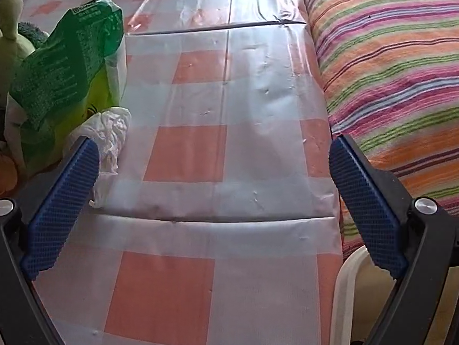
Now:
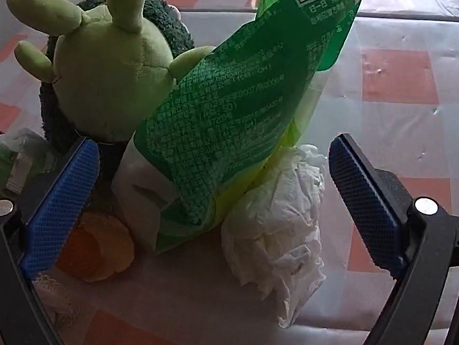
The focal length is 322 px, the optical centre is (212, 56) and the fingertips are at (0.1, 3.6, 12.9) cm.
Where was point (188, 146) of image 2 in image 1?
[26, 81]
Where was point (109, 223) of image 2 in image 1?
[3, 160]
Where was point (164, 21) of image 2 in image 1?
[35, 38]
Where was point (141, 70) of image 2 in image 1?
[16, 60]
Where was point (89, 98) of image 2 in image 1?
out of view
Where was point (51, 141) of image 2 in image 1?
out of view
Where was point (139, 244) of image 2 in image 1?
[21, 174]
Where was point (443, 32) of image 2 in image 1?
[253, 33]
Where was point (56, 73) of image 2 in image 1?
out of view
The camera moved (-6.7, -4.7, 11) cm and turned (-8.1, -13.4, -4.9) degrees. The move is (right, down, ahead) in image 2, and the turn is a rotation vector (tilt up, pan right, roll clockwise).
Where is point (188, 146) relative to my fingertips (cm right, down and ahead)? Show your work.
Same point in image 1: (26, 81)
Lens distortion: significant, but it mostly cancels in the depth
Without the rotation = (26, 81) rotated by (8.1, 13.4, 4.9) degrees = (116, 24)
Disparity in y = 24 − 146 = -122 px
Pixels from centre = 24 − 56 = -32 px
Depth = (focal length × move down − pixels from centre × move ahead) / disparity = (322 × (-4.7) − (-32) × 11) / (-122) = (-1513.4 − (-352)) / (-122) = -1161.4 / (-122) = 9.5 cm
Right of the camera = (x − centre x) × depth / focal length = (188 − 212) × 9.5 / 322 = -0.7 cm
Down from the camera = (y − centre y) × depth / focal length = (146 − 56) × 9.5 / 322 = 2.7 cm
From the fingertips = (right, down, depth) − fingertips = (-0.7, 2.7, 9.5) − (0.1, 3.6, 12.9) = (-0.8, -0.9, -3.4) cm
Would closing now pinch that exact spot? maybe
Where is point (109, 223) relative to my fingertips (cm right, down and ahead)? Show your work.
Same point in image 1: (3, 160)
Lens distortion: significant, but it mostly cancels in the depth
Without the rotation = (3, 160) rotated by (8.1, 13.4, 4.9) degrees = (97, 90)
Disparity in y = 90 − 223 = -133 px
Pixels from centre = 90 − 56 = 34 px
Depth = (focal length × move down − pixels from centre × move ahead) / disparity = (322 × (-4.7) − 34 × 11) / (-133) = (-1513.4 − 374) / (-133) = -1887.4 / (-133) = 14.2 cm
Right of the camera ≈ -5.2 cm
Down from the camera ≈ 8.5 cm
From the fingertips = (right, down, depth) − fingertips = (-5.2, 8.5, 14.2) − (0.1, 3.6, 12.9) = (-5.3, 4.9, 1.3) cm
Would closing now pinch that exact spot? no
